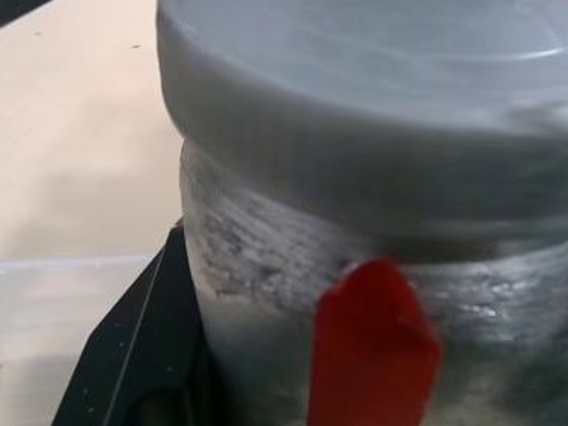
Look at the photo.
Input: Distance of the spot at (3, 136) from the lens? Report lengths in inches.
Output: 15.3 in
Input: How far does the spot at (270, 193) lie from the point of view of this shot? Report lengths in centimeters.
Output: 5.4 cm
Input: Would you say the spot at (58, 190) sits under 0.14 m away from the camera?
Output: No
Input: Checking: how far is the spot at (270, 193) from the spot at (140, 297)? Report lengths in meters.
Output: 0.028 m
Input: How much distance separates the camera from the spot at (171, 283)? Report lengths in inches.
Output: 2.9 in
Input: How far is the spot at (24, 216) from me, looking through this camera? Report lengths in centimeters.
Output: 32.6 cm
